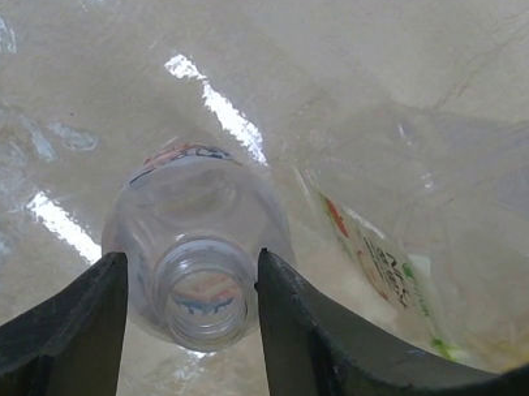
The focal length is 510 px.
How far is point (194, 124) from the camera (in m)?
0.322
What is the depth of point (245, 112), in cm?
32.1
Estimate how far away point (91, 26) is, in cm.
30.8
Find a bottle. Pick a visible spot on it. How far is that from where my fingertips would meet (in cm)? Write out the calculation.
Where the fingertips would meet: pixel (190, 259), depth: about 14.9 cm
Bottle: pixel (192, 222), depth: about 17.0 cm
Forward = object depth - fingertip depth = 17.0 - 14.9 = 2.1 cm
Right of the fingertips: about 0.0 cm
Down from the fingertips: about -1.0 cm
Total distance = sqrt(forward^2 + right^2 + down^2) = sqrt(2.1^2 + 0.0^2 + (-1.0)^2) = 2.3 cm
